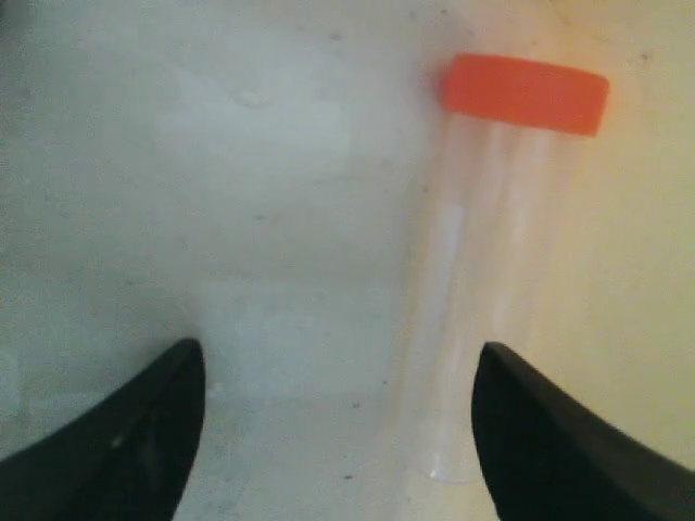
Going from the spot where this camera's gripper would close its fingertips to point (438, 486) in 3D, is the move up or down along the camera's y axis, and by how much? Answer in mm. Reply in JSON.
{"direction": "down", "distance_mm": 47}

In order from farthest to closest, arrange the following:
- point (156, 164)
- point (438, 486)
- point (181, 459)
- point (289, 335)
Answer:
point (438, 486) → point (289, 335) → point (156, 164) → point (181, 459)

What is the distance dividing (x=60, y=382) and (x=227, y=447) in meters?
0.044

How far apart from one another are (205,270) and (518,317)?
0.095 metres

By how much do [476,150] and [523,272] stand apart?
0.137ft

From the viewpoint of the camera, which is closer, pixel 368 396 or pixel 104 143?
pixel 104 143

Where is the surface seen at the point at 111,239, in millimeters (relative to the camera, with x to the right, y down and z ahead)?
(-50, 0, 114)

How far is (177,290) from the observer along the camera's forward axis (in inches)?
4.82

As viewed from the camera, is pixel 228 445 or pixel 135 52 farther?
pixel 228 445

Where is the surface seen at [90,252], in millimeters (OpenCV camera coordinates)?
(-53, 3, 113)

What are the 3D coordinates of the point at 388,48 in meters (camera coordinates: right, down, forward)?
(0.010, -0.045, 0.127)

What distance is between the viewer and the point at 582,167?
15.5cm

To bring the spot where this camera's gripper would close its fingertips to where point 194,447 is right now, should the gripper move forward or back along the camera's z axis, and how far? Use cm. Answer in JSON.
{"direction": "back", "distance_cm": 2.1}

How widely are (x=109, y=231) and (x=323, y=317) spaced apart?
5.5 cm

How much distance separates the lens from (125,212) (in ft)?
0.372

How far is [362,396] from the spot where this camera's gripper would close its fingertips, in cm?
3.3

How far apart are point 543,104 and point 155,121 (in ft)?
0.284

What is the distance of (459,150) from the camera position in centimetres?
14.2

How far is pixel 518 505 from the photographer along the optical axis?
0.095 meters

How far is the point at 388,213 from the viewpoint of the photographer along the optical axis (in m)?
0.139

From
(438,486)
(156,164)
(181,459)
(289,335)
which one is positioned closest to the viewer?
(181,459)

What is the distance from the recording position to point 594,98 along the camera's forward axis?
0.420 ft

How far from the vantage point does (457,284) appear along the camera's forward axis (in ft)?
0.502

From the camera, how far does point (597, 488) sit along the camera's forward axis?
0.067 meters

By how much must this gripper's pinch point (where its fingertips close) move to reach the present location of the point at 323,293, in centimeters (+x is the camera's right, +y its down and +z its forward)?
(-0.5, -1.7, 1.7)

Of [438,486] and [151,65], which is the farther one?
[438,486]

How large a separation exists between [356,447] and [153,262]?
0.261ft
